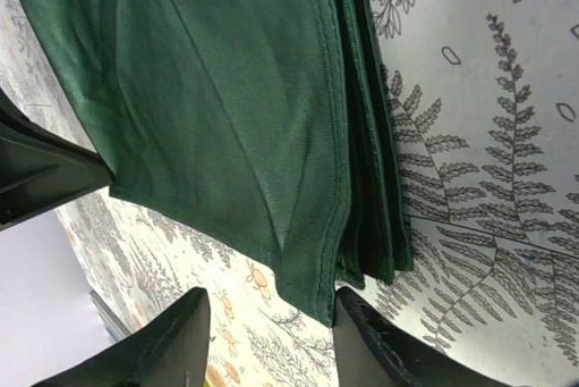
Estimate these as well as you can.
Query: Would a 4 inches advance of the TCP along its approach vector fall short of the dark green satin-like cloth napkin at (x=213, y=50)? Answer yes or no.
Result: No.
Query: In this wrist-cam shot, is the dark green satin-like cloth napkin at (x=213, y=50) right of the fingers? Answer yes or no.
Result: No.
